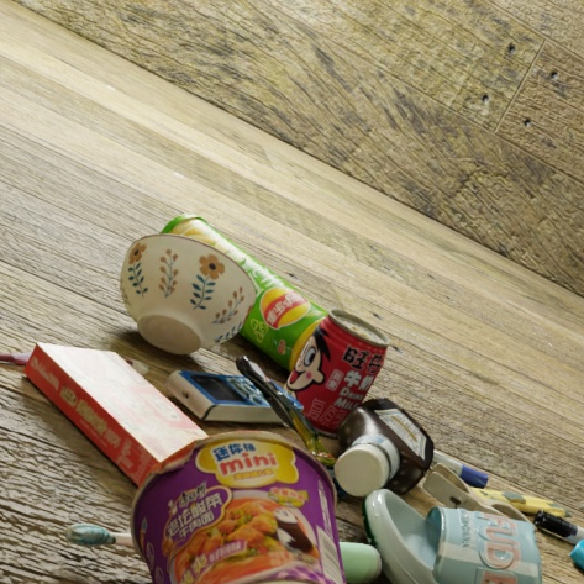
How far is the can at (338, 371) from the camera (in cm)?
97.5
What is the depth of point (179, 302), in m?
0.908
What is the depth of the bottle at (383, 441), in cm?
89.5
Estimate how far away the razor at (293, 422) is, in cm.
87.4
